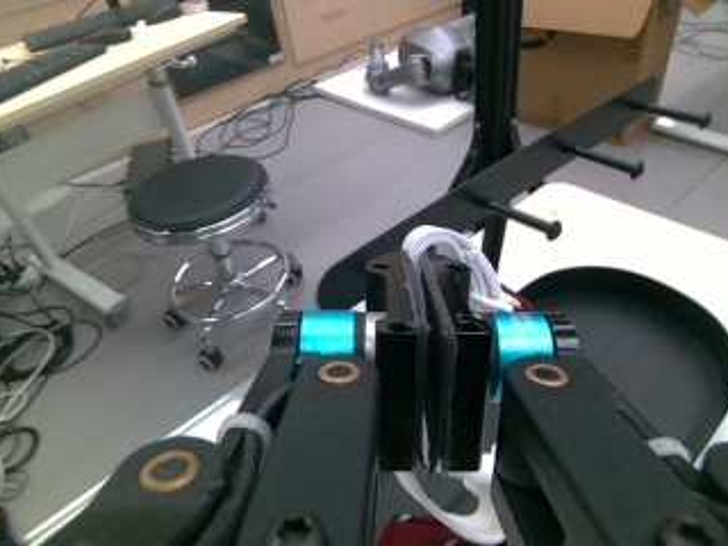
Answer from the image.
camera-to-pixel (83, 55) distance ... 119.1 cm
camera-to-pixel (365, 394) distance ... 6.6 cm
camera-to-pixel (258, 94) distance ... 256.6 cm
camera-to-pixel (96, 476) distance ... 105.9 cm
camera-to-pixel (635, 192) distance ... 157.8 cm
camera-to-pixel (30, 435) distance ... 115.6 cm
